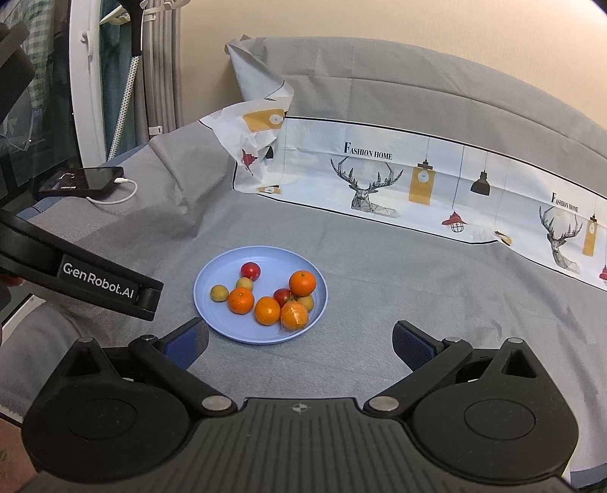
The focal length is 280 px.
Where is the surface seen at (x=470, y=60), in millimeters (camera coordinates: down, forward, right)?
(-562, 571, 490)

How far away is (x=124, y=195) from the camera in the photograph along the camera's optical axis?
362mm

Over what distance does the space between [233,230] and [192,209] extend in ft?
0.33

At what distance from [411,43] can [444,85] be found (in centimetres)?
20.4

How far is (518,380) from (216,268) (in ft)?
1.43

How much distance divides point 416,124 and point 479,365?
27.41 inches

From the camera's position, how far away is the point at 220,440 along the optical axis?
4.4 cm

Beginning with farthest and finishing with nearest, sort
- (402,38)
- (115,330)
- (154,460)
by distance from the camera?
(402,38) → (115,330) → (154,460)

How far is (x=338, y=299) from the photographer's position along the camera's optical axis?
436 mm

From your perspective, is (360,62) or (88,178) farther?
(360,62)

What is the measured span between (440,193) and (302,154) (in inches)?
15.16

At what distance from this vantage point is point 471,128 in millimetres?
577

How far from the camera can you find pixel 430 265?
515mm

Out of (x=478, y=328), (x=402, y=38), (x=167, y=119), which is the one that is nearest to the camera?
(x=478, y=328)

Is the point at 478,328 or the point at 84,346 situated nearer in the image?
the point at 84,346

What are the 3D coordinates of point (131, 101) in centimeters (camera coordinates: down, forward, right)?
(-50.7, 71.9, -56.6)

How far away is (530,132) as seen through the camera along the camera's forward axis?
1.697 ft

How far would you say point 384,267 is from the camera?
1.658ft

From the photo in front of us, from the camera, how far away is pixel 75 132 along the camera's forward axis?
787 mm

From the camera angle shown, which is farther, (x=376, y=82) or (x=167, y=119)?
(x=167, y=119)

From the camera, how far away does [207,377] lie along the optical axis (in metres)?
0.31

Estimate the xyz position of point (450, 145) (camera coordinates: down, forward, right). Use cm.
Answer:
(-27.5, 61.4, 37.7)

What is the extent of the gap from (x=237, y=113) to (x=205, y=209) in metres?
0.28
